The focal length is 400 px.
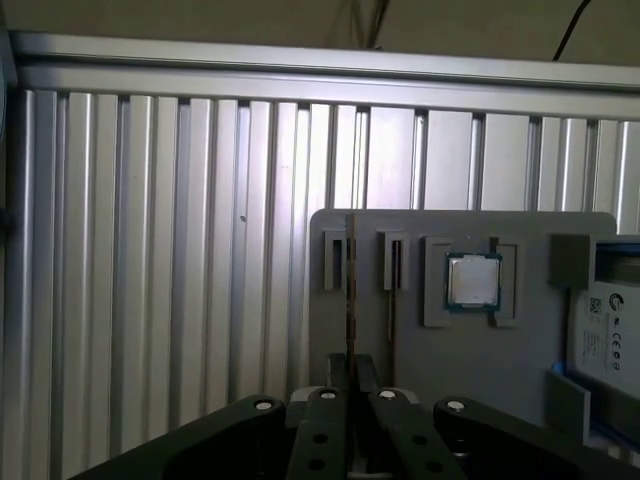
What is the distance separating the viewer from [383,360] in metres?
0.263

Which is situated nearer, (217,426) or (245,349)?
(217,426)

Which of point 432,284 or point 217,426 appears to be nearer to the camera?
point 217,426

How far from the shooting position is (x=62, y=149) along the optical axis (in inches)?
10.32

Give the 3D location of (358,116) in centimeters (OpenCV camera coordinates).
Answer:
(2.6, -8.7, 26.8)

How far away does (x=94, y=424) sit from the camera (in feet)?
0.875

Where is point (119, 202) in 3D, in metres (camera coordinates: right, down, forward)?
(-0.135, -0.028, 0.263)

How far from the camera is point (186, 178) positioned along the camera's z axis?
265mm

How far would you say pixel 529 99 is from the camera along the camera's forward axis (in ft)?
0.881

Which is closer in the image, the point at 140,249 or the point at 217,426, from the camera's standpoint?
the point at 217,426

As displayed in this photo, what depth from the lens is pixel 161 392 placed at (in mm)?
267

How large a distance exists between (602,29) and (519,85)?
0.070 metres

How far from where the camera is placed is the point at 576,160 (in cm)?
27.0

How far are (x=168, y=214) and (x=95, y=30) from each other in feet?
0.436

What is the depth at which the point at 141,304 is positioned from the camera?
265 millimetres

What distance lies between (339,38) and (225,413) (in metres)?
0.261

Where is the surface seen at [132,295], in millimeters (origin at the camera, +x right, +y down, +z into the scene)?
(-127, 35, 265)

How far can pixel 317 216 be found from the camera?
10.29 inches

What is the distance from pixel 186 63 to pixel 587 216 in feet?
0.949

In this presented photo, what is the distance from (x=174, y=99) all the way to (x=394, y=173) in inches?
6.11

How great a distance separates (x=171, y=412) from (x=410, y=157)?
23.8 cm
